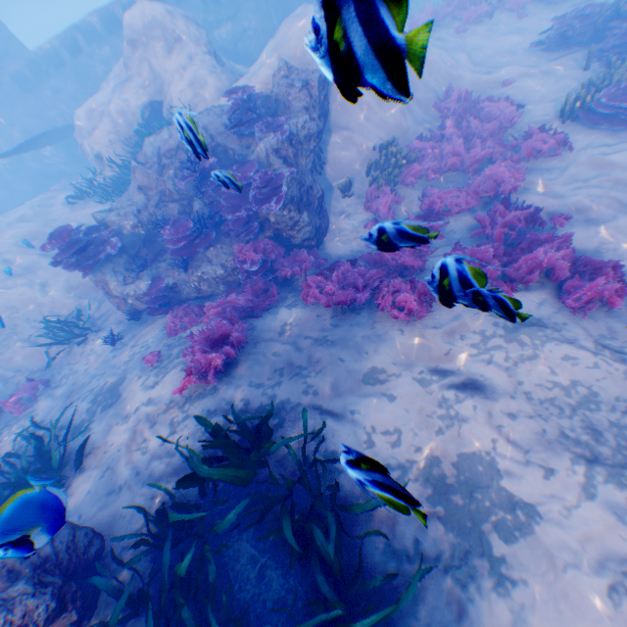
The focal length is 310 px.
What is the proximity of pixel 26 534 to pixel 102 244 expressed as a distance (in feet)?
26.7

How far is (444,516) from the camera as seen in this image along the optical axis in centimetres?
392

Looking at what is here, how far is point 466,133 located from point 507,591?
35.5 ft

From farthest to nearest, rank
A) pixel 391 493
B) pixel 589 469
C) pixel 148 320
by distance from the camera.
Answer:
pixel 148 320 > pixel 589 469 > pixel 391 493

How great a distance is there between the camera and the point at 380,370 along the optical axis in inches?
210

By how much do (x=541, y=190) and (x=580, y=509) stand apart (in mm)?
7151

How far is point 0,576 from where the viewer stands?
3893mm

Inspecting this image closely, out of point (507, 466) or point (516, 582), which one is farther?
point (507, 466)

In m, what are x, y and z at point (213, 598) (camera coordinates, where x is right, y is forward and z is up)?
(-1.18, 3.67, -3.33)

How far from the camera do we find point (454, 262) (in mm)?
2057

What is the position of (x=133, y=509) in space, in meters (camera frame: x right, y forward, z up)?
(-2.69, 4.69, -2.94)

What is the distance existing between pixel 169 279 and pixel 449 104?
35.3 ft

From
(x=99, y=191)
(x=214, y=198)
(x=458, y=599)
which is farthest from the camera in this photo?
(x=99, y=191)

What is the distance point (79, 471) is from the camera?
5699 mm

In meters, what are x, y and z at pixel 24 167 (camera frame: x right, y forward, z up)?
(-18.44, 20.03, 9.36)

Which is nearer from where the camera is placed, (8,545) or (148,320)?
(8,545)

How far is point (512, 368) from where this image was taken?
4.80 meters

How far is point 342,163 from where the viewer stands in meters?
10.0

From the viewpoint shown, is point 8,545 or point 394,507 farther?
point 8,545

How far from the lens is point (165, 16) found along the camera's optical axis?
1225 centimetres

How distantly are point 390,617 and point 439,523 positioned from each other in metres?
1.14

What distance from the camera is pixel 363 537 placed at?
3.59 meters

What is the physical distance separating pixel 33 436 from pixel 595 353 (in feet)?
33.3
